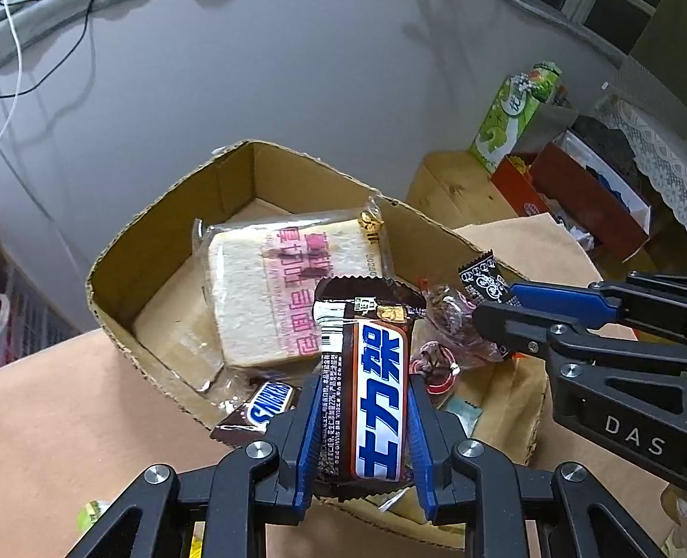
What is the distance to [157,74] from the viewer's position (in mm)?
386

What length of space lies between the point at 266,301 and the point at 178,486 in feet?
0.431

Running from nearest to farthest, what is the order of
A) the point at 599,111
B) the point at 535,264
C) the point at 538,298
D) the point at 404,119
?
the point at 538,298 < the point at 535,264 < the point at 404,119 < the point at 599,111

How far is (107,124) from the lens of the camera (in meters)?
0.406

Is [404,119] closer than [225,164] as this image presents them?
No

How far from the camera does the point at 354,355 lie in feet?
0.352

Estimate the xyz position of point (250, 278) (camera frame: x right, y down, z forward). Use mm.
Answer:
(-53, 0, 190)

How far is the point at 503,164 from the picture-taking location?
27.87 inches

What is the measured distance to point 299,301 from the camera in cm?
19.3

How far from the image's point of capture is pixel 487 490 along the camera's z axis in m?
0.057

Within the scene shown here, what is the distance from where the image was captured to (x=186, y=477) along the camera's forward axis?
6.7cm

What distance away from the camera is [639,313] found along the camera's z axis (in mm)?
113

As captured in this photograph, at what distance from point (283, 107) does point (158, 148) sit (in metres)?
0.225

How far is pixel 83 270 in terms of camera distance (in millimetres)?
609

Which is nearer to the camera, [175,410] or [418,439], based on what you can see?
[418,439]

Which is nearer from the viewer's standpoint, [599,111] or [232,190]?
[232,190]

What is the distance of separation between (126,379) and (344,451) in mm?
175

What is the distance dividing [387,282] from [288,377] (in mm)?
103

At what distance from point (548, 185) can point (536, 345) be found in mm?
692

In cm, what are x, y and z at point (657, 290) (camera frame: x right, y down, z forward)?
(14.6, 0.3, 11.0)

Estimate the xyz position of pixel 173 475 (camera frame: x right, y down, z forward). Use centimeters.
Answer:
(-4.1, 4.5, 6.4)

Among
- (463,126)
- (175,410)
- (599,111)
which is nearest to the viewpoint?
(175,410)

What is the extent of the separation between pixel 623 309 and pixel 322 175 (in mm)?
204
